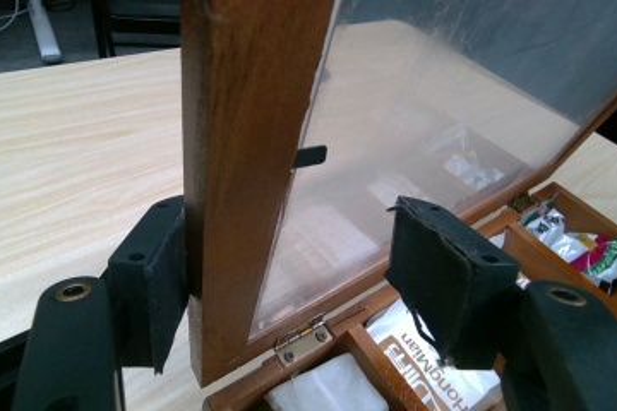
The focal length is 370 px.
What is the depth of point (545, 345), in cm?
5.6
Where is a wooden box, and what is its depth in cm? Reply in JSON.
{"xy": [446, 107], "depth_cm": 9.3}
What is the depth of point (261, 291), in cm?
9.3
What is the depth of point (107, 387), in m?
0.047
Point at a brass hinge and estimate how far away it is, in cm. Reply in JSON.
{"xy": [302, 339], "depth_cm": 14.7}
